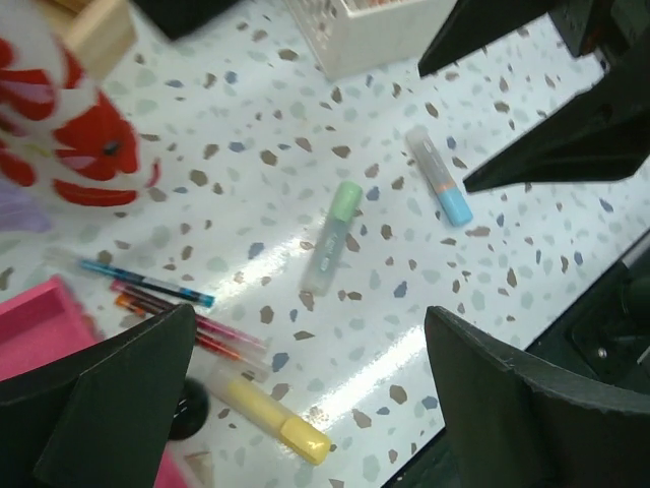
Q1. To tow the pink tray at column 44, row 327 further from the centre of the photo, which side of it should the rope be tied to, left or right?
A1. Left

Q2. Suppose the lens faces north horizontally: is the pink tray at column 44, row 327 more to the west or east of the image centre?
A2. West

